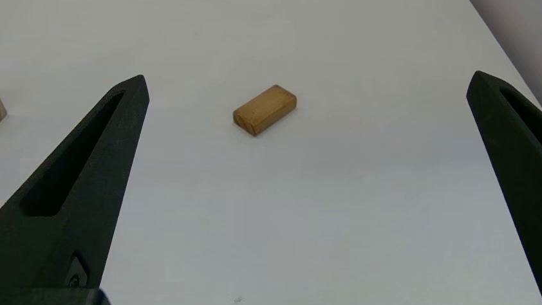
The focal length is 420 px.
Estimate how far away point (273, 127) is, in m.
0.39
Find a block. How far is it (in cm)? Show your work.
Position in the image: (271, 105)
Edge pixels: (256, 96), (274, 122)
Apparent span = sqrt((274 - 256)^2 + (122 - 96)^2) = 32 px
Physical span: about 3.1 cm
Distance = focal length * physical span / apparent span = 420 * 3.1 / 32 = 40.7 cm
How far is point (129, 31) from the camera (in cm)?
51.6
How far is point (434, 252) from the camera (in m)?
0.29
